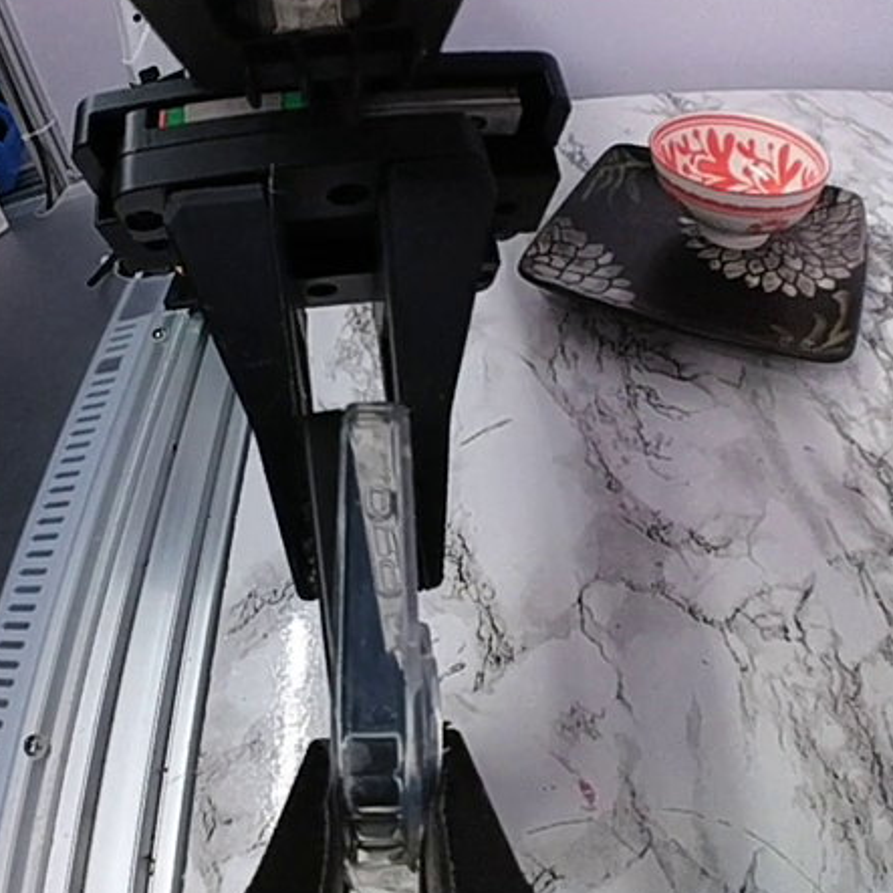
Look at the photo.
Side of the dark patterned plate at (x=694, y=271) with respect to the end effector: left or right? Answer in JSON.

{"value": "right"}

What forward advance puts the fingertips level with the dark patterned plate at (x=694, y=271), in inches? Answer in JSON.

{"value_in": 12.4}

